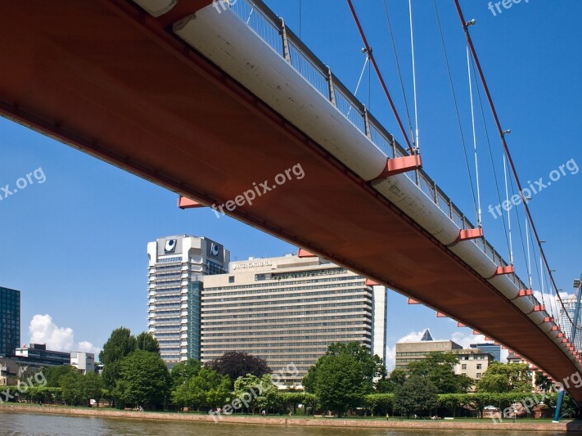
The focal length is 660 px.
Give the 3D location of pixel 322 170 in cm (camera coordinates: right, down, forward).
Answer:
(80, -119, 1666)

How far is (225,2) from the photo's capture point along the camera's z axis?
10068mm

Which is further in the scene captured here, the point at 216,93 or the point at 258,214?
the point at 258,214

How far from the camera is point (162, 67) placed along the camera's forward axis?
11.2 m

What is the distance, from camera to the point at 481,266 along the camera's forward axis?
91.1 feet

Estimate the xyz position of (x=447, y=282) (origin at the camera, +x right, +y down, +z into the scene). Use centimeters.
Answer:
(724, 299, 3089)

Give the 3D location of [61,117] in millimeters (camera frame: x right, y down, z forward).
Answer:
(-4606, -2024, 13245)

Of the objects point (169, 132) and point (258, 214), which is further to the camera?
point (258, 214)

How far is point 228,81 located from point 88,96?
283cm

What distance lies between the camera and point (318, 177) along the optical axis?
1730 centimetres

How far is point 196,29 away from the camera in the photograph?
9856 mm

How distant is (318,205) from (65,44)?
10.9 metres

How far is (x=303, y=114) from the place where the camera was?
43.5ft

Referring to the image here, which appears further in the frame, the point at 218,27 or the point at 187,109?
the point at 187,109

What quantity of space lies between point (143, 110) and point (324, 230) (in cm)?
1086

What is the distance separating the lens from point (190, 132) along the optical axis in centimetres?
1417

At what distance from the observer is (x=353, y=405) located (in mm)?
75536

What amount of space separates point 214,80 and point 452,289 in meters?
23.8

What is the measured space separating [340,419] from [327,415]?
9.91m

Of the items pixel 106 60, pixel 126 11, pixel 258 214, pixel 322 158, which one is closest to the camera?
pixel 126 11

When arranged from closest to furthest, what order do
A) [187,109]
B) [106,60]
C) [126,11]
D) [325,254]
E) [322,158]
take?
[126,11] → [106,60] → [187,109] → [322,158] → [325,254]

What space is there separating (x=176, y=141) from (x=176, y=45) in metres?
4.75

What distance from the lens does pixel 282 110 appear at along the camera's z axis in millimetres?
12788
